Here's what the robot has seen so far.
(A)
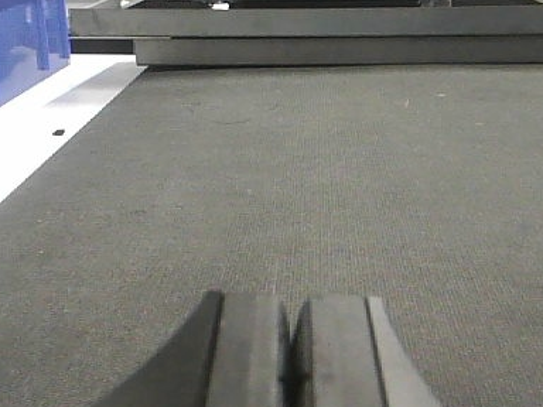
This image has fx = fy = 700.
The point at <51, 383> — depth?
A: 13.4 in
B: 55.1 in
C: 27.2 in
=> A
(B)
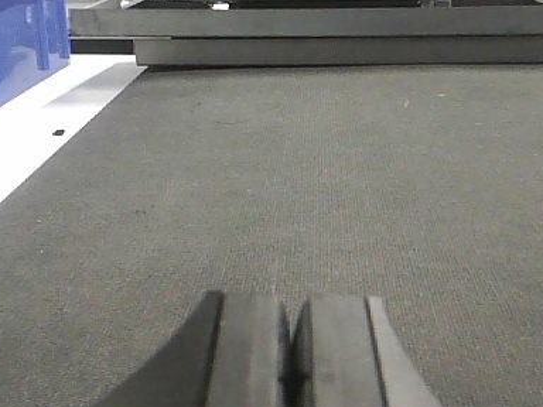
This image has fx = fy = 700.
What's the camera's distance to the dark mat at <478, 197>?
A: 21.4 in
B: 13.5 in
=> A
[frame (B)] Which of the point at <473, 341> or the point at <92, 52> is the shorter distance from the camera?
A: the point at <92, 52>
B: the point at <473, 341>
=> B
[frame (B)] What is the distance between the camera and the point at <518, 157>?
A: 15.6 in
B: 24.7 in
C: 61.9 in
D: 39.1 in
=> B
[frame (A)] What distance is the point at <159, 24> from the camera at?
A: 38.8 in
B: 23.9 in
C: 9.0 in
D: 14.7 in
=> A
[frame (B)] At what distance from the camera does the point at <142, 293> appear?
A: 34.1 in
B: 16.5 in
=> B
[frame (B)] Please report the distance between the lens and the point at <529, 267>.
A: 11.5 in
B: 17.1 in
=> B
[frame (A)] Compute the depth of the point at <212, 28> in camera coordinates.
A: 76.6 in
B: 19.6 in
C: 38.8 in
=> C
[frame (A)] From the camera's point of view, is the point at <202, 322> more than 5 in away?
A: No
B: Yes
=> A
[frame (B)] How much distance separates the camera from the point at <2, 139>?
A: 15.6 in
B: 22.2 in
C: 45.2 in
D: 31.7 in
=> D
